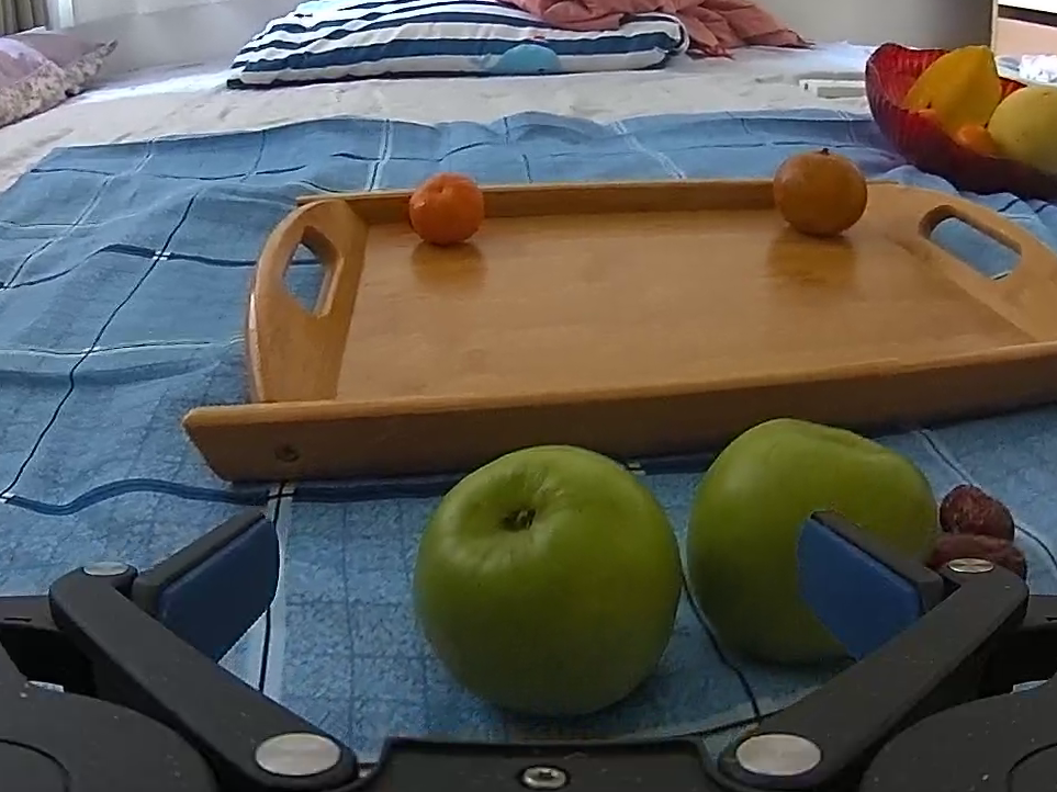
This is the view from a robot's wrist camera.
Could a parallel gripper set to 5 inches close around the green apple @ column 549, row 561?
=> Yes.
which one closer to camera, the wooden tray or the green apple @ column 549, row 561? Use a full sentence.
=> When the wooden tray and the green apple @ column 549, row 561 are compared by distance to the camera, the closer is the green apple.
